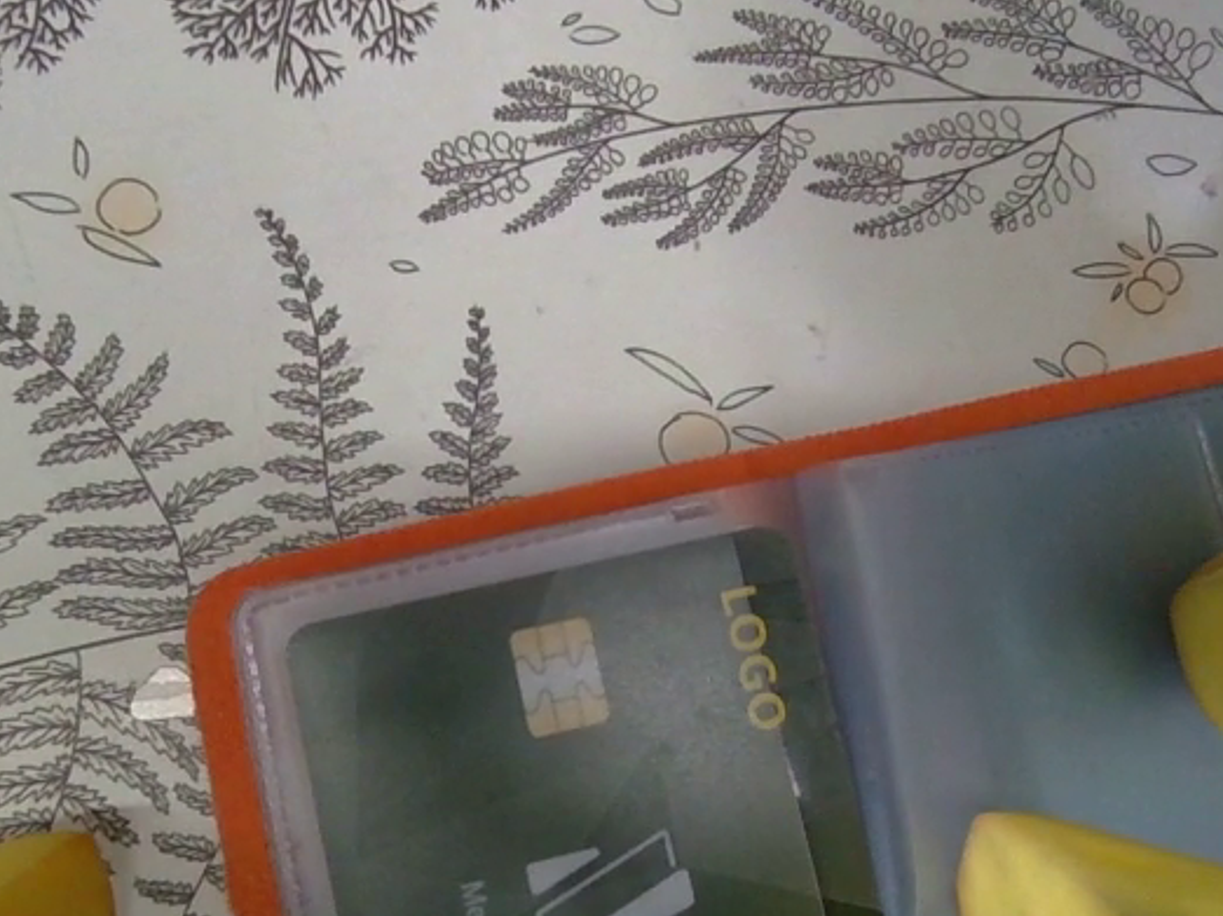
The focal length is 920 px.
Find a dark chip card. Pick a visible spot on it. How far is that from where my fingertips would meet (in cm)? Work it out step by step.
Where the fingertips would meet: pixel (531, 869), depth ≈ 9.4 cm
Dark chip card: pixel (591, 832), depth ≈ 9.4 cm
Forward = object depth - fingertip depth = 9.4 - 9.4 = 0.0 cm
Right of the fingertips ≈ 0.6 cm
Down from the fingertips ≈ -0.4 cm
Total distance = sqrt(forward^2 + right^2 + down^2) = sqrt(0.0^2 + 0.6^2 + (-0.4)^2) = 0.7 cm
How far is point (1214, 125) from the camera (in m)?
0.121
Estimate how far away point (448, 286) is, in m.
0.111
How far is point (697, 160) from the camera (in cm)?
11.5
